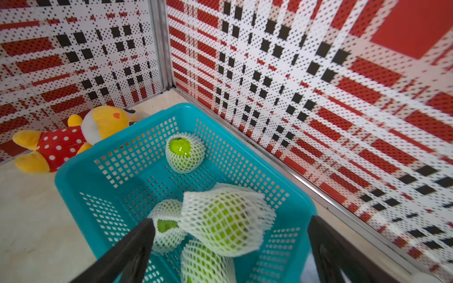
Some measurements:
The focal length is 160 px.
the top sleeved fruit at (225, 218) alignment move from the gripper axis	left: 5 mm, then down: 93 mm
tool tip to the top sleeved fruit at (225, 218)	123 mm
